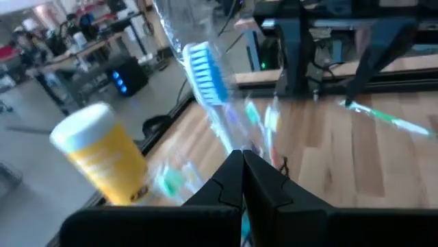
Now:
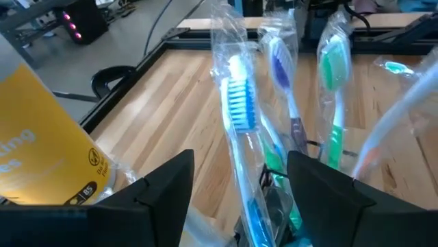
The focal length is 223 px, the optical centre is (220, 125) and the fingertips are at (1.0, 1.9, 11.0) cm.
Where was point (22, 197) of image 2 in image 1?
[111, 190]
